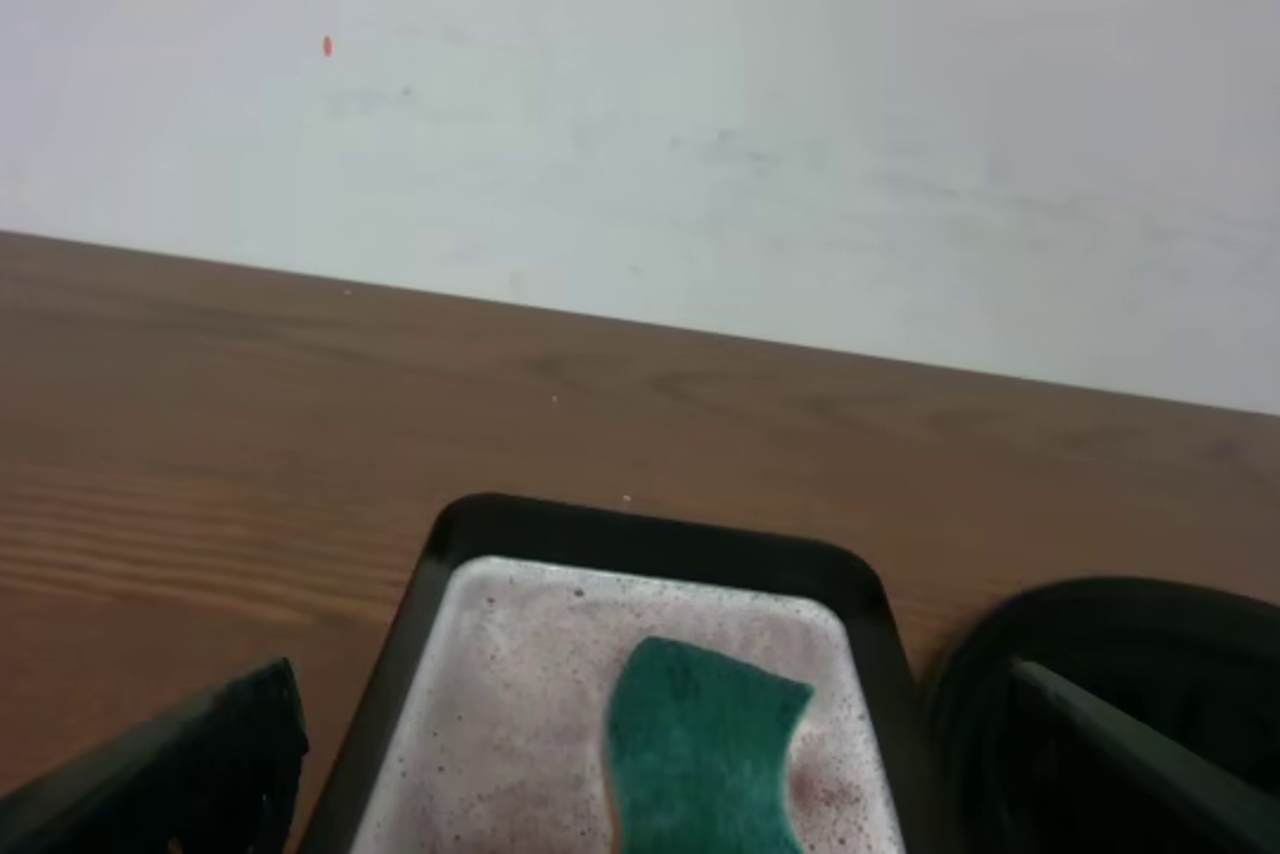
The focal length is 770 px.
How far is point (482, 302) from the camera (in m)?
0.58
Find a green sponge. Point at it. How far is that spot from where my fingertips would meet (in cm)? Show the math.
Where the fingertips would meet: pixel (642, 701), depth: about 9.5 cm
Green sponge: pixel (702, 715), depth: about 25.8 cm
Ahead = object depth - fingertip depth = 25.8 - 9.5 = 16.3 cm
Right of the fingertips: about 1.8 cm
Down from the fingertips: about 6.2 cm
Straight-line distance = sqrt(ahead^2 + right^2 + down^2) = sqrt(16.3^2 + 1.8^2 + 6.2^2) = 17.5 cm
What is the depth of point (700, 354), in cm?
57.5
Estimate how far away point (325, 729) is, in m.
0.26
